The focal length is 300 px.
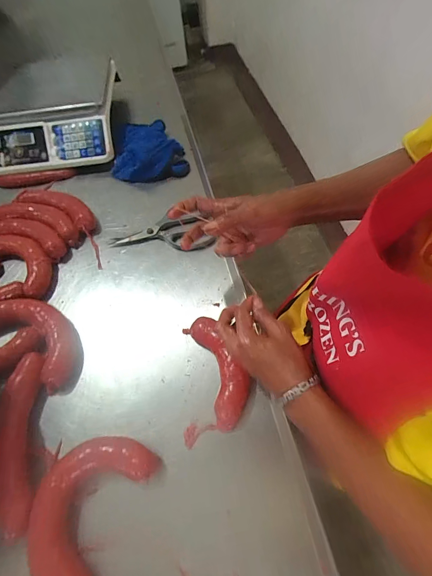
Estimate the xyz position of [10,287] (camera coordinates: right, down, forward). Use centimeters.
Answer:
(-35.6, 0.0, 52.3)

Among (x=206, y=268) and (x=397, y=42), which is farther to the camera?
(x=397, y=42)

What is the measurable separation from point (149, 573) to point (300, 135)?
1.60 m

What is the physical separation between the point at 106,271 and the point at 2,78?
0.66m

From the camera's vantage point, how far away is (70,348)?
464 millimetres

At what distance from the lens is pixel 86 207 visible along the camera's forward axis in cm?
61.5

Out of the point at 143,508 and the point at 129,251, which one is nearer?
the point at 143,508

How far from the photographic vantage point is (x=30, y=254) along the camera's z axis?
567mm

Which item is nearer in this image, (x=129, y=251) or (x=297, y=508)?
(x=297, y=508)

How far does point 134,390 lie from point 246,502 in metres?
0.21

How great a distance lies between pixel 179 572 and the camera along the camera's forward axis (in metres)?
0.35

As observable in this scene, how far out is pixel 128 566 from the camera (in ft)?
1.14

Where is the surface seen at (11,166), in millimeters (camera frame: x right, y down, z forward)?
(-445, -264, 658)

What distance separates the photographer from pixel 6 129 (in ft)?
2.13

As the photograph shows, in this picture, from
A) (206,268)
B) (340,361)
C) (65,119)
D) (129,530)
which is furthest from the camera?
(65,119)

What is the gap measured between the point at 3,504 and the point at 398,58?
158.8cm

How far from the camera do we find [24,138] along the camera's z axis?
2.131ft

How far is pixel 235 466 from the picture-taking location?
1.321 ft

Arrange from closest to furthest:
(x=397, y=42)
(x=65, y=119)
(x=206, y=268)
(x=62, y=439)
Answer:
(x=62, y=439) < (x=206, y=268) < (x=65, y=119) < (x=397, y=42)

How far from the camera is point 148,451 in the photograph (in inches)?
15.36

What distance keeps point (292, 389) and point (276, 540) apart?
195 mm

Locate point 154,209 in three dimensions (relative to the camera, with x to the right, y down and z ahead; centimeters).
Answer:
(-12.7, -16.1, 62.2)

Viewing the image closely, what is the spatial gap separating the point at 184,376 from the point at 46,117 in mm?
623
